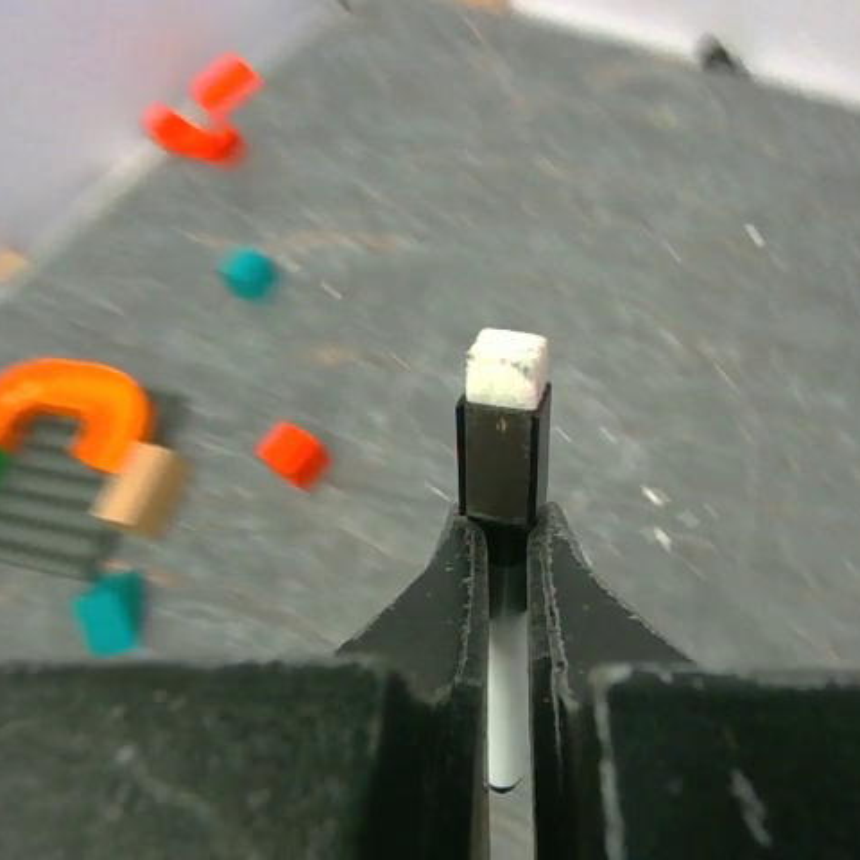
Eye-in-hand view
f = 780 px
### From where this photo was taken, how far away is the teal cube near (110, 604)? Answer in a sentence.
The teal cube near (110, 604) sits 40.9 cm from the camera.

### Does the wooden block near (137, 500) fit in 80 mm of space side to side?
Yep.

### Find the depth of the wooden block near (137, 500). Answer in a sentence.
The camera is separated from the wooden block near (137, 500) by 43.7 cm.

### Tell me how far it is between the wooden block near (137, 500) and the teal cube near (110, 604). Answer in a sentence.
The 3D distance between the wooden block near (137, 500) and the teal cube near (110, 604) comes to 6.0 cm.

